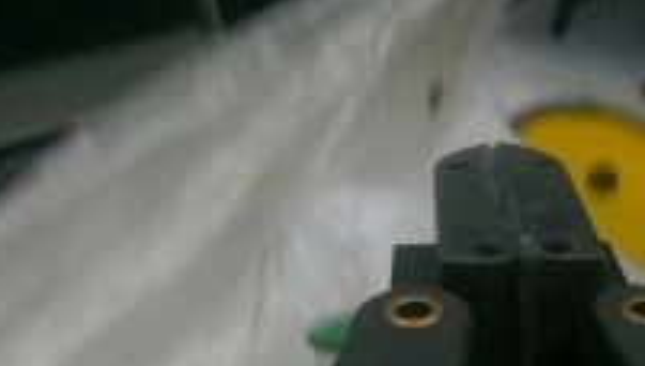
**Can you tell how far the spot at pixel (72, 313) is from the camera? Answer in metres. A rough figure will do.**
0.35 metres

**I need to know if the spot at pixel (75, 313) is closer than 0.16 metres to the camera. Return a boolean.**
false

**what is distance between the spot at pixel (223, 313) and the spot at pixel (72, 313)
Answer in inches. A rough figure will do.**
3 inches

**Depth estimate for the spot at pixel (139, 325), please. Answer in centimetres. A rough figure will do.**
33 centimetres

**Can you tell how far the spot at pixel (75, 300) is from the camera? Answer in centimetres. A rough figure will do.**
36 centimetres

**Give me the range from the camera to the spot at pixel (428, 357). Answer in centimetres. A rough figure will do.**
7 centimetres

